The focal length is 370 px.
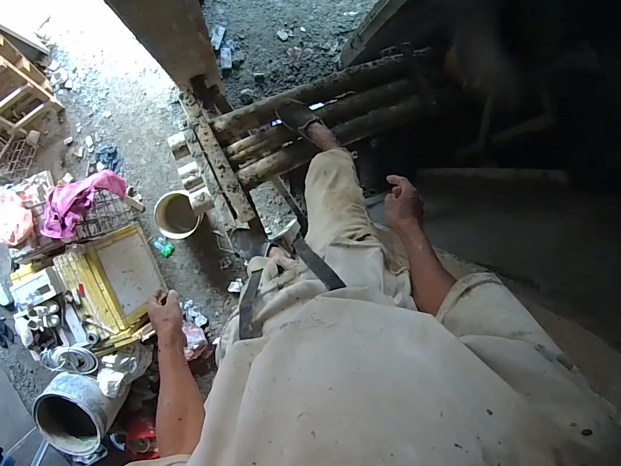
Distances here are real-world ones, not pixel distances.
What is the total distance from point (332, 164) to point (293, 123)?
1.538ft

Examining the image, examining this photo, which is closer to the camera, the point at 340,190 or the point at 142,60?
the point at 340,190

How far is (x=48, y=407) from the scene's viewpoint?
75.60 inches

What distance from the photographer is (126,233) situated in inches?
96.52

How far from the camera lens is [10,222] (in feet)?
5.566

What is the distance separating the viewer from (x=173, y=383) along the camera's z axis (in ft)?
1.511

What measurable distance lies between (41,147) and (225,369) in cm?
318.1

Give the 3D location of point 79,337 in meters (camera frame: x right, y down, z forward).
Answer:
(-1.564, 0.716, 2.056)

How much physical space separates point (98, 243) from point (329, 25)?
99.53 inches

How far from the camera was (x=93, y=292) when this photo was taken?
2.052 meters

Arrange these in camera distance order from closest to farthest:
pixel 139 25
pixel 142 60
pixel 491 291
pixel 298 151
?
1. pixel 491 291
2. pixel 139 25
3. pixel 298 151
4. pixel 142 60

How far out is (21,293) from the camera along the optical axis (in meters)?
1.843

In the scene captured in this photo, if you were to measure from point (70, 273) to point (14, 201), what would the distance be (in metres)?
0.629

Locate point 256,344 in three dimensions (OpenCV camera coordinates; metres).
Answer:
(-0.063, 0.134, 0.419)

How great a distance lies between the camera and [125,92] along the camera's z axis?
251.2cm

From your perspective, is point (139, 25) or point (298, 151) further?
point (298, 151)

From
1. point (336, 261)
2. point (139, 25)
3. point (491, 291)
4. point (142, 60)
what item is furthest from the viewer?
point (142, 60)

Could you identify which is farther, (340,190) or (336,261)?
(340,190)

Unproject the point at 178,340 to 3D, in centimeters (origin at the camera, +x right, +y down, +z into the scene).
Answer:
(-21.3, 17.6, 54.8)

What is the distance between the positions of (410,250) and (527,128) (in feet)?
6.352

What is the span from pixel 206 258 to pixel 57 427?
1.869m

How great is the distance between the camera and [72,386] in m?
1.962

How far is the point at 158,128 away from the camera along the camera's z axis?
2.580 m
